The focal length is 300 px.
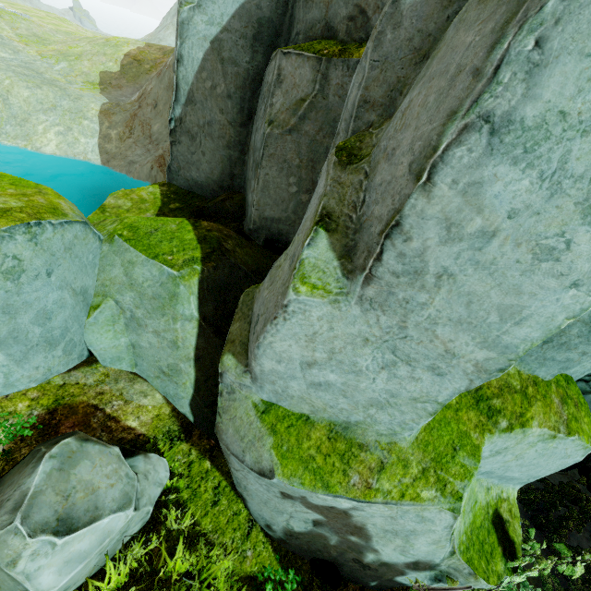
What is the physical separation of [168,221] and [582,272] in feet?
17.3

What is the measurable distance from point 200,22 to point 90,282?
5587 mm

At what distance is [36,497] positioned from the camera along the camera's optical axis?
2.32 m

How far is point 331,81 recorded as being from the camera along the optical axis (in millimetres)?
4766

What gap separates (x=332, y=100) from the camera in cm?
489

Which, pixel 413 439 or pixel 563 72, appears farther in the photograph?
pixel 413 439

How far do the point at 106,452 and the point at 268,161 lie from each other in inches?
202

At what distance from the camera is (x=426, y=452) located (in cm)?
308

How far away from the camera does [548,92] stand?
1.53 meters

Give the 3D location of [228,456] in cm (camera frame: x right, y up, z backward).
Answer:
(-83, -201, -368)

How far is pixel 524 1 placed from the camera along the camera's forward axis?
1.51 metres

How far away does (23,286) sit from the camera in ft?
11.2

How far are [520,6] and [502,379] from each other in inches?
137

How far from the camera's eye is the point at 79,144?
2469cm

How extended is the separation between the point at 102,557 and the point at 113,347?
280 cm

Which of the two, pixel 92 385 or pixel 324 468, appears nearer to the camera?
pixel 324 468

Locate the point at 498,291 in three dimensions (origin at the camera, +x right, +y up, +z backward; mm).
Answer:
(1444, 30, -2105)

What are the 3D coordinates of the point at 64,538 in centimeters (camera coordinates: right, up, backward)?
(-182, -191, -232)

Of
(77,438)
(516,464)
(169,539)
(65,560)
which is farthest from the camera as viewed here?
(516,464)

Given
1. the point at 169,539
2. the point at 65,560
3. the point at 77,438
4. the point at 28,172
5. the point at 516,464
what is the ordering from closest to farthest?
the point at 65,560
the point at 77,438
the point at 169,539
the point at 516,464
the point at 28,172

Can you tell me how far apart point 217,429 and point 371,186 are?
338 cm

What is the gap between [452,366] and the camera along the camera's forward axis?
8.30 ft

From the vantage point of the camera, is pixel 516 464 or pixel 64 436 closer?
pixel 64 436
